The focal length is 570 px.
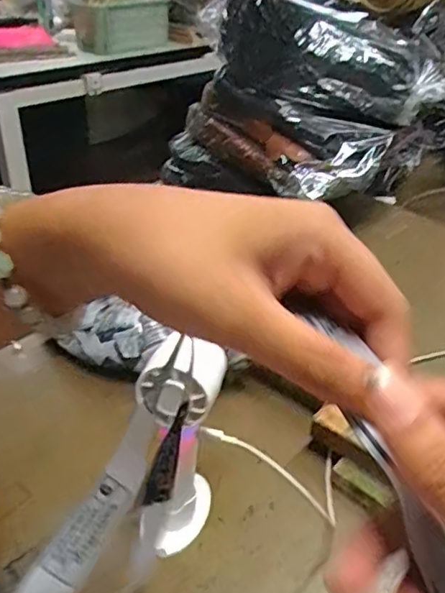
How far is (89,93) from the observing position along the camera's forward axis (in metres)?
1.554

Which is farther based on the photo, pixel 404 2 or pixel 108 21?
pixel 108 21

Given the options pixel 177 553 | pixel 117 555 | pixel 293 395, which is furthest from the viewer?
pixel 293 395

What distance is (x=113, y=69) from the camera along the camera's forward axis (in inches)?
63.74

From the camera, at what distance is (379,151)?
0.717 metres

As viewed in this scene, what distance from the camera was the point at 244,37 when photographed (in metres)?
0.749

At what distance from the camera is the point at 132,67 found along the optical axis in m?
1.695

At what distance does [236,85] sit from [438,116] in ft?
1.651

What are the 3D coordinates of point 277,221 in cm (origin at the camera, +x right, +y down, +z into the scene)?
(1.8, -2.4, 18.0)

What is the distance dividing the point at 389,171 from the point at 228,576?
70.8 centimetres

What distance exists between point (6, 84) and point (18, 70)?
19.6 cm

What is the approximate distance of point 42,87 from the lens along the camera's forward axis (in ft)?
5.057

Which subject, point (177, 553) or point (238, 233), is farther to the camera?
point (177, 553)

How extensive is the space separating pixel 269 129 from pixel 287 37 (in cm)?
11.8

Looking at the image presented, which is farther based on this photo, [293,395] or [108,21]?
[108,21]

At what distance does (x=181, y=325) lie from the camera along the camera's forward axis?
18.5 centimetres

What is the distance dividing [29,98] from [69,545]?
152.7 cm

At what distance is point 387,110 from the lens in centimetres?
71.9

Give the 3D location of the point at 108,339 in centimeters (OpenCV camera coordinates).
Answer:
(-10.9, 4.1, 55.4)

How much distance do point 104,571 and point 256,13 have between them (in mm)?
705

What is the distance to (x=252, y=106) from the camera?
0.793 meters

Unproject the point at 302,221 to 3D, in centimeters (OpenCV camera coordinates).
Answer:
(2.6, -2.4, 18.0)

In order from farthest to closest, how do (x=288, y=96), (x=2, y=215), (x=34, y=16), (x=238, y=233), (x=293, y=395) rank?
(x=34, y=16) > (x=288, y=96) > (x=293, y=395) > (x=2, y=215) > (x=238, y=233)
